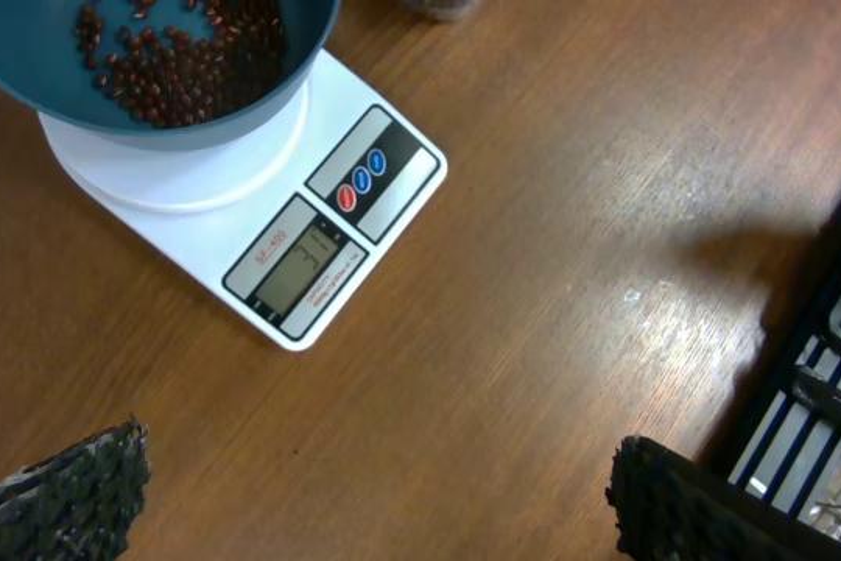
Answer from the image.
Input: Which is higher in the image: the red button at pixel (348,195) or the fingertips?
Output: the red button at pixel (348,195)
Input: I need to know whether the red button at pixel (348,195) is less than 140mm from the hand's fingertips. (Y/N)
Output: N
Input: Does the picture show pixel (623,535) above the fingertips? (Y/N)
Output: N
